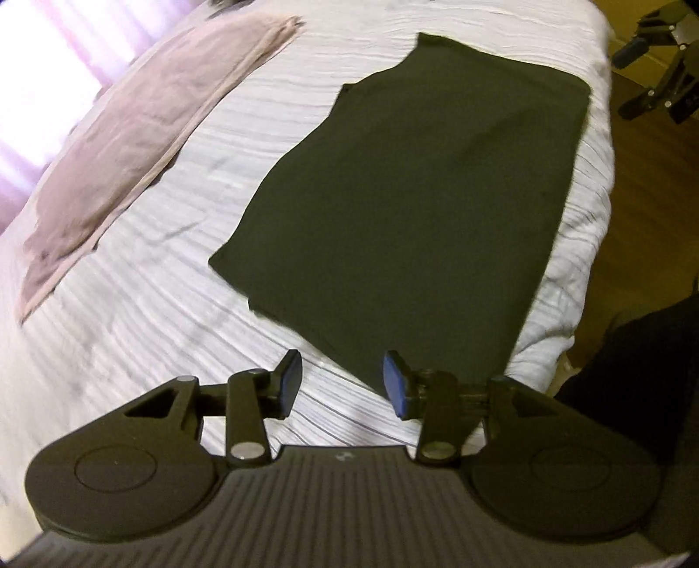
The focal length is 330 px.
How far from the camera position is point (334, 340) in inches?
12.63

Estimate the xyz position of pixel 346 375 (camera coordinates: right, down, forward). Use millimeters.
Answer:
(-2, 85, 307)

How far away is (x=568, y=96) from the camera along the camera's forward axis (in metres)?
0.34

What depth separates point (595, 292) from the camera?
87.3cm

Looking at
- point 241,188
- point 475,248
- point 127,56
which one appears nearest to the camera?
point 475,248

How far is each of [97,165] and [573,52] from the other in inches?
39.60

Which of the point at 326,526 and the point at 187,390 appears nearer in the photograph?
the point at 326,526

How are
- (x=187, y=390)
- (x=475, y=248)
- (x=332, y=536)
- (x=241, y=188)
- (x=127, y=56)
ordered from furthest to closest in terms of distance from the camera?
1. (x=127, y=56)
2. (x=241, y=188)
3. (x=475, y=248)
4. (x=187, y=390)
5. (x=332, y=536)

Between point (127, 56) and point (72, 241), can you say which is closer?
point (72, 241)

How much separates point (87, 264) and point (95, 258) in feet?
0.07

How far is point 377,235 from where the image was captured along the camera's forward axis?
1.137ft

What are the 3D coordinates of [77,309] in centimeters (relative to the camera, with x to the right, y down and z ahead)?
(-47.1, 4.0, 42.6)

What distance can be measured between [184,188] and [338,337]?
37.4cm

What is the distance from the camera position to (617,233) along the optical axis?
898mm

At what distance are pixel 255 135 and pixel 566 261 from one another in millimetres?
474

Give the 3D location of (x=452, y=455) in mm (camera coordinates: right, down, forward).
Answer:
(22, 36, 61)

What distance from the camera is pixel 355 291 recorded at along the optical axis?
332mm

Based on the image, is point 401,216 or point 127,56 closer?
point 401,216

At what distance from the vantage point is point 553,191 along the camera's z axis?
0.31 m

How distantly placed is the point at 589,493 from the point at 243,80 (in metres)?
0.75

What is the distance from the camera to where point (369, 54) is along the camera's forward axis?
0.49 m

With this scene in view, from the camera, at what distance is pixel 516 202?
31.8 cm

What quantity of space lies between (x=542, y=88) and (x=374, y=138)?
0.897 feet
